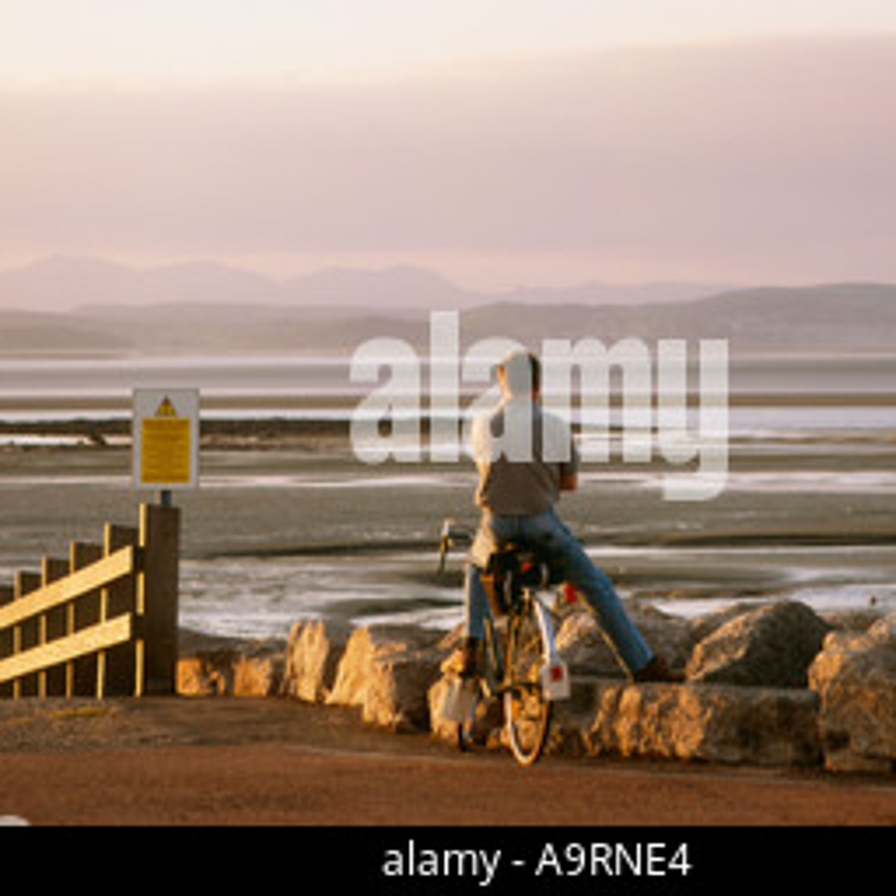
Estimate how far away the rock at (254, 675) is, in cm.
1675.0
